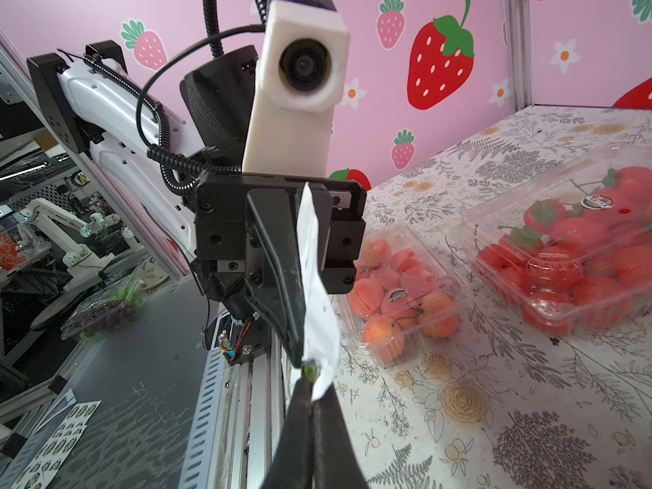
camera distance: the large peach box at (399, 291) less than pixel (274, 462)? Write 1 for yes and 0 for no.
0
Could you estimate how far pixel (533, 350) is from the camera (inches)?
about 11.0 inches
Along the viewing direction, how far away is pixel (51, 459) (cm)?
about 41.7 centimeters
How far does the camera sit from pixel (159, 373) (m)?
about 0.475 meters
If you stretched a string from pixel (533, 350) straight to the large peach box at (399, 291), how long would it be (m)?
about 0.133 meters
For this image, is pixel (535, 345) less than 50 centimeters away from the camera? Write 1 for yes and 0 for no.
1
